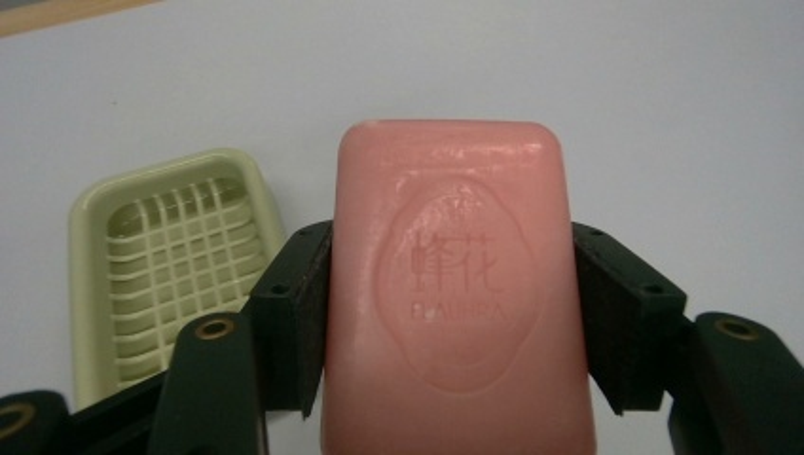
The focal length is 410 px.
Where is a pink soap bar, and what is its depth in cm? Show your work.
Position in the image: (456, 380)
Endpoints: (330, 288), (575, 288)
Size in pixels = 575 - 330 = 245 px
Actual size ≈ 4.8 cm
Depth = focal length * actual size / size in pixels = 410 * 4.8 / 245 = 8.0 cm
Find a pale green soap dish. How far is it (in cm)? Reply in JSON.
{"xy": [177, 234], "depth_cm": 19.5}
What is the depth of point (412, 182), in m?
0.084
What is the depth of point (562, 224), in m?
0.084
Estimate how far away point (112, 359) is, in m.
0.162
